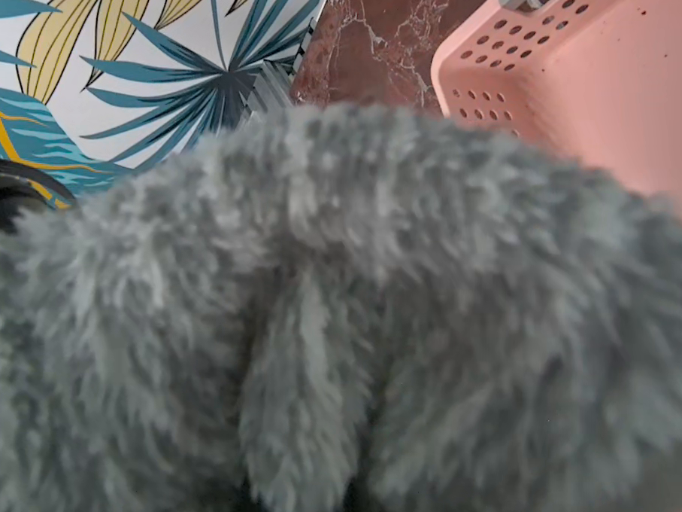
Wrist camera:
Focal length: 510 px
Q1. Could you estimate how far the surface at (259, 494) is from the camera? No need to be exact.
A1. ~3 in

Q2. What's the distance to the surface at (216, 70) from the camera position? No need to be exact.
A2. ~26 in

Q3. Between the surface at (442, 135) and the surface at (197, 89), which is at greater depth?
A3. the surface at (197, 89)

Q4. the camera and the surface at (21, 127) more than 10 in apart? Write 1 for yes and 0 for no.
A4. 1

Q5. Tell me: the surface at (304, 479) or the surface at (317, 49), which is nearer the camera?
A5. the surface at (304, 479)

